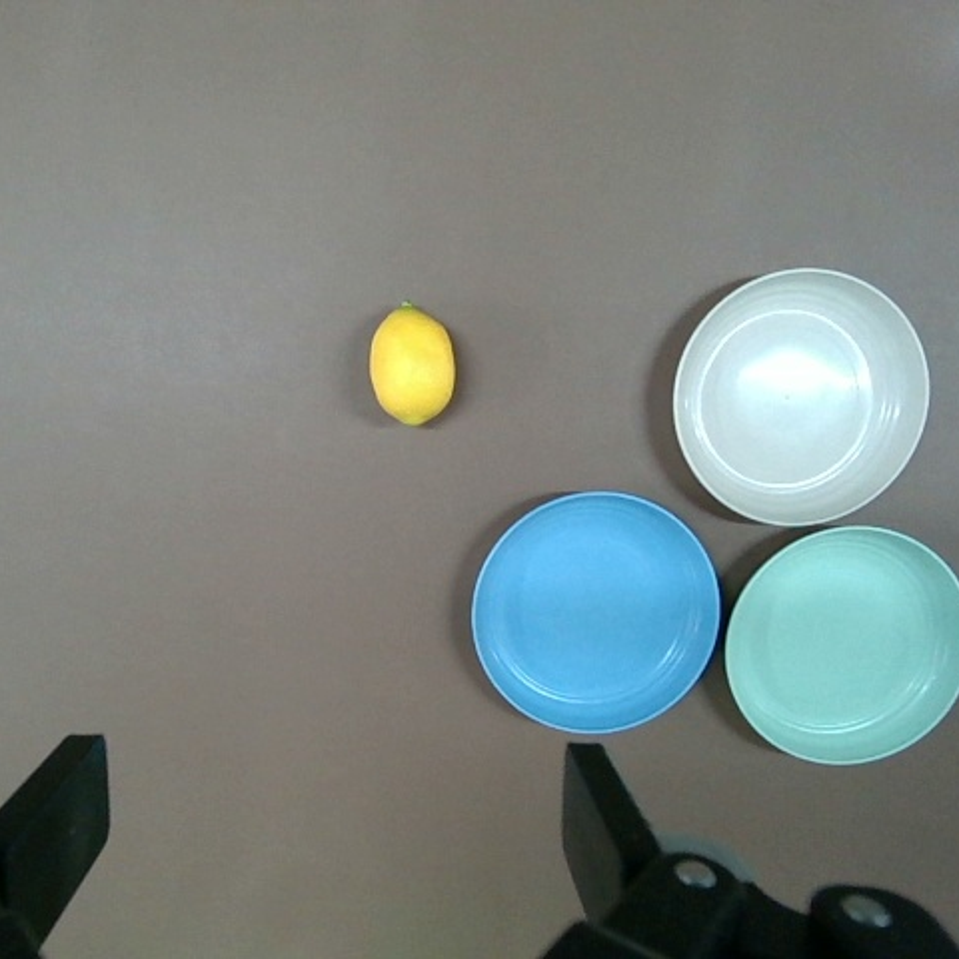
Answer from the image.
<question>Where do I need to move, side to side and up and down, to be pointing at the lemon? Use cm.</question>
<answer>3.0 cm right, then 11.6 cm up</answer>
<question>remaining TCP advance to the lemon? Use cm.</question>
<answer>40.5 cm</answer>
